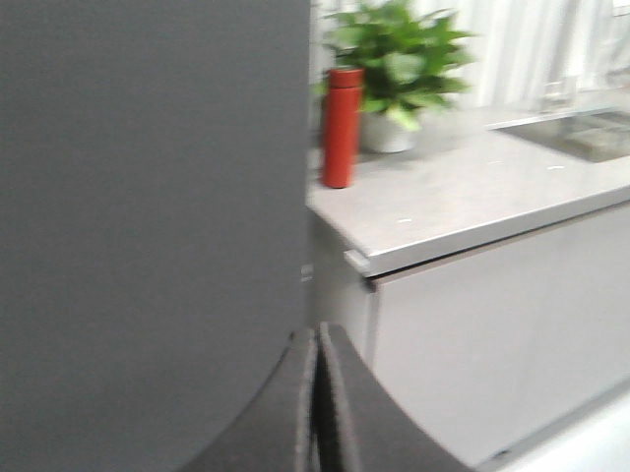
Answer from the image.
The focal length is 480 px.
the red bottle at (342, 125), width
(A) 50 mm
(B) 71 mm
(B) 71 mm

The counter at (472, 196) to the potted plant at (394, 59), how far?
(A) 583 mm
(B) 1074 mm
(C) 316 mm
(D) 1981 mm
(C) 316 mm

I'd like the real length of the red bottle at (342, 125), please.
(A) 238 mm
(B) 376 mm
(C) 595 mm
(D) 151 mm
(A) 238 mm

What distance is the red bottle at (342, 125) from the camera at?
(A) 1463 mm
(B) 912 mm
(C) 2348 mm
(B) 912 mm

